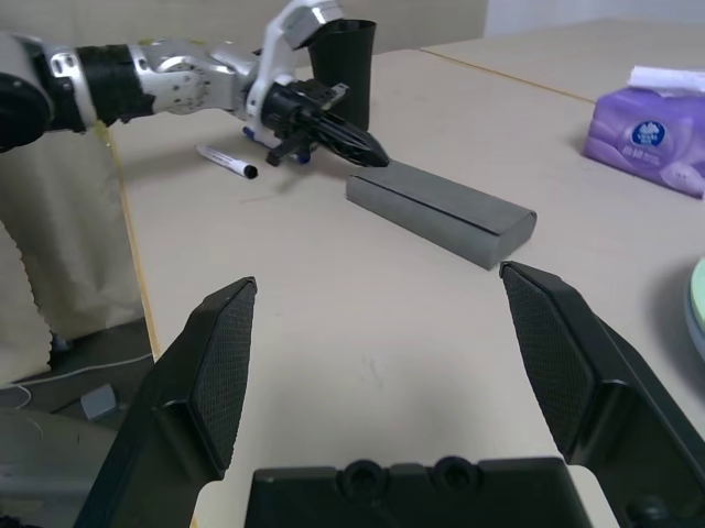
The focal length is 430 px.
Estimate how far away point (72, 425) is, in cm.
38.4
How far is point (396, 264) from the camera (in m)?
0.33
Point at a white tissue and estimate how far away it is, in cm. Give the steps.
Location: (669, 83)
Edge pixels: (665, 96), (668, 70)
Apparent size = sqrt((668 - 665)^2 + (96 - 70)^2) = 26 px
Physical size: about 2.4 cm
Depth = focal length * physical size / apparent size = 430 * 2.4 / 26 = 39.7 cm
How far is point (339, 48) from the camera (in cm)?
47.1
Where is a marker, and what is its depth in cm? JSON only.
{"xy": [240, 167], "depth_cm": 44.5}
